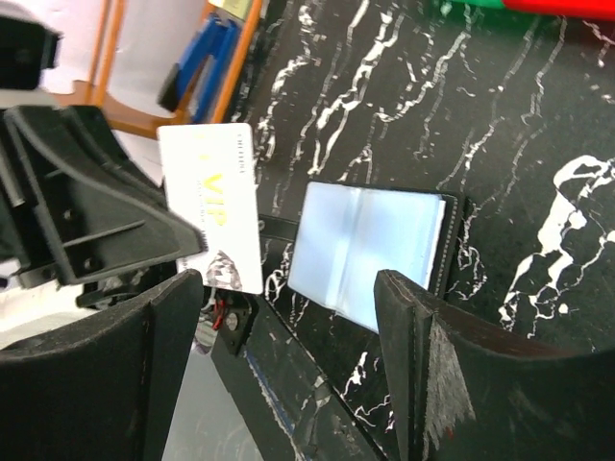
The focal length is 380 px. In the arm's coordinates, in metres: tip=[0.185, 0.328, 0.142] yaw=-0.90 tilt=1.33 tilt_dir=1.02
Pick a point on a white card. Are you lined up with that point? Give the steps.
White card: pixel (208, 168)
Spot straight below the gripper: (460, 295)
Offset right in the picture: about -0.038 m
Offset up in the picture: about 0.055 m
Picture right, in the arm's axes = (cos(yaw), sin(yaw)) = (cos(-0.90), sin(-0.90)) = (0.622, -0.783)
Picture up, in the arm's axes = (-sin(yaw), cos(yaw)) = (0.783, 0.622)
Move = offset right * picture right + offset up * picture up = -0.038 * (0.622, -0.783) + 0.055 * (0.783, 0.622) = (0.019, 0.064) m
Target = tip + move = (0.185, 0.328) + (0.019, 0.064) = (0.204, 0.392) m
Distance to move = sqrt(0.019^2 + 0.064^2) = 0.067 m
Lined up (within 0.02 m)? 0.067 >= 0.02, so no
